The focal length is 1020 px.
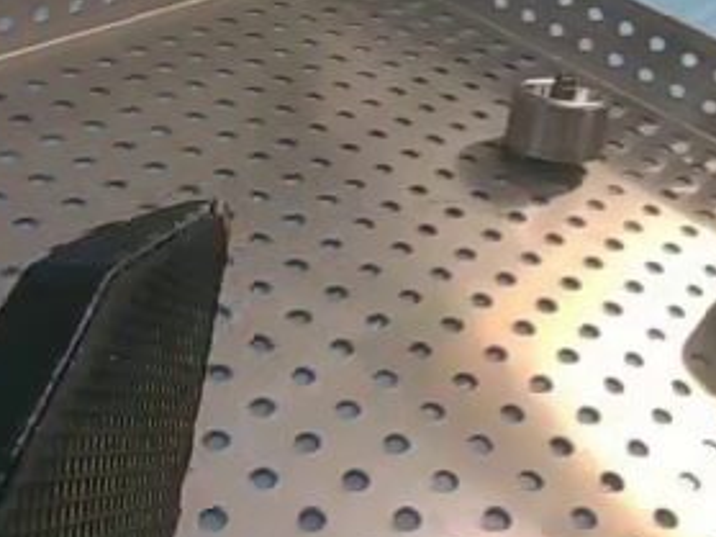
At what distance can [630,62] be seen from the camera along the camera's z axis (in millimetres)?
394

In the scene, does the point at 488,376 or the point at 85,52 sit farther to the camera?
the point at 85,52

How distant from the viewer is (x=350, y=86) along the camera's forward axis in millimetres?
366

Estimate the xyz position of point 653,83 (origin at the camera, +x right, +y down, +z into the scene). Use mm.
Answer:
(118, -74, 390)

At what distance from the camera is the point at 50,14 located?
1.114 feet

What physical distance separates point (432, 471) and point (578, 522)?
3.6 centimetres

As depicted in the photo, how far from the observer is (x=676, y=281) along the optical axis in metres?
0.310

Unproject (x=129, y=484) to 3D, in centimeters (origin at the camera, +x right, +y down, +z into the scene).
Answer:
(-1.7, 1.6, 8.1)

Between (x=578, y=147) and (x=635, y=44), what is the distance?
85 millimetres

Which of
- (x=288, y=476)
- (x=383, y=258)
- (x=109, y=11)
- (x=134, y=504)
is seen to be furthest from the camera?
(x=109, y=11)

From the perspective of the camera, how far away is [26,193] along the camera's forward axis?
0.952 feet

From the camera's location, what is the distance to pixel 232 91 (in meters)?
0.349

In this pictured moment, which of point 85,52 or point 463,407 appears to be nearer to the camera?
point 463,407

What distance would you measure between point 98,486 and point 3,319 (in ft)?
0.046

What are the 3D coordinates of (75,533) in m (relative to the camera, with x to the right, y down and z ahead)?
(-0.019, 0.018, 0.072)

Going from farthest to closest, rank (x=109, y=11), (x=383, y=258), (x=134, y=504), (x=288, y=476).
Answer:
(x=109, y=11) → (x=383, y=258) → (x=288, y=476) → (x=134, y=504)

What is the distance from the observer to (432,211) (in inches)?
12.48

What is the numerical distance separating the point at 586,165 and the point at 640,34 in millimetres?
74

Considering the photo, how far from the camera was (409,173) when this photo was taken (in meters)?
0.331

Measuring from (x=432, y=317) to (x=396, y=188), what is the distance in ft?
0.192

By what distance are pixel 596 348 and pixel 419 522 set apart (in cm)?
8.1

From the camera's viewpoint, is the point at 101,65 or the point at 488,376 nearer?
the point at 488,376

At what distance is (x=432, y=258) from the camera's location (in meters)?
0.299
